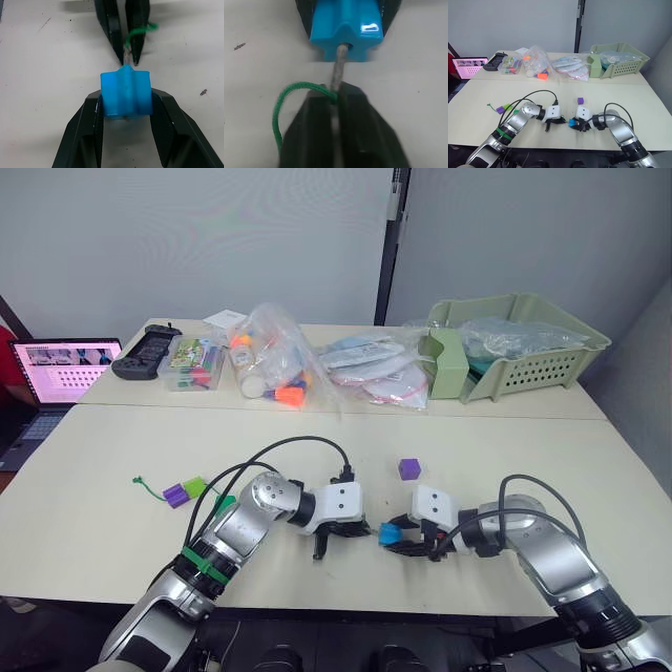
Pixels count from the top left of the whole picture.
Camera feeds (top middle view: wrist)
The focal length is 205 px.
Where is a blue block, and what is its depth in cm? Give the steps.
Pixel: (346, 25)
Edges: (312, 18), (381, 20)
Size in pixels = √((381 − 312)² + (20 − 18)²) = 69 px
True size ≈ 3.2 cm
Distance from the camera = focal length × true size ÷ size in pixels = 205 × 3.2 ÷ 69 = 9.5 cm
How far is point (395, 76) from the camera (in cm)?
10.1
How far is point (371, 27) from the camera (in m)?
0.09
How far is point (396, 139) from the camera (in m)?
0.07
